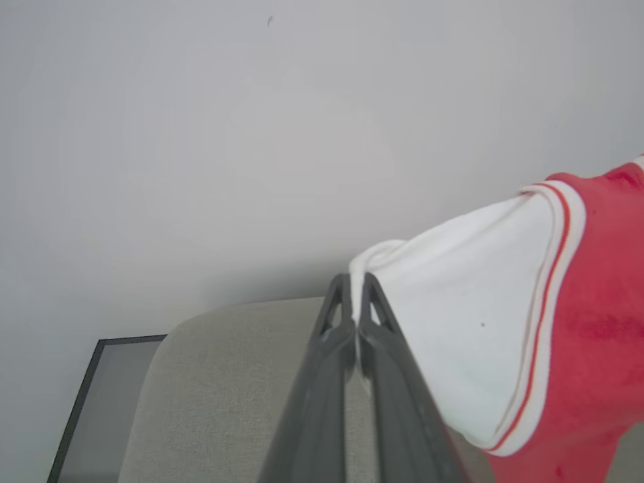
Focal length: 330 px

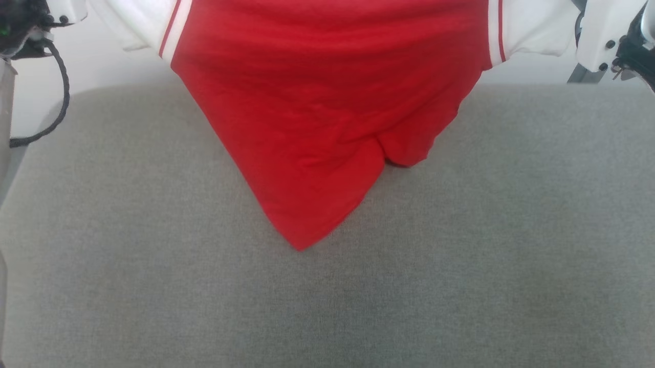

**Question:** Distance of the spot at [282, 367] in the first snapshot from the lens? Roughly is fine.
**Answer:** 417 mm

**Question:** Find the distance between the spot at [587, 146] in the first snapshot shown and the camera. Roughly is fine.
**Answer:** 406 mm

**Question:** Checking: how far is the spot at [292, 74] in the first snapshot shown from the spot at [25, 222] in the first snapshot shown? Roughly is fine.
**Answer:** 465 mm

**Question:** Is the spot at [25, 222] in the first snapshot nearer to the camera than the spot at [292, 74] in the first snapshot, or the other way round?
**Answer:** The spot at [292, 74] in the first snapshot

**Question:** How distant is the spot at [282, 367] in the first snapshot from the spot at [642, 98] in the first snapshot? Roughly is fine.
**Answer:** 556 mm

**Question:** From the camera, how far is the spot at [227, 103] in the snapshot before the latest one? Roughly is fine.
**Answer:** 372 mm

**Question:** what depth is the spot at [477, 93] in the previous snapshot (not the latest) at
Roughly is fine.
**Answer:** 354 mm

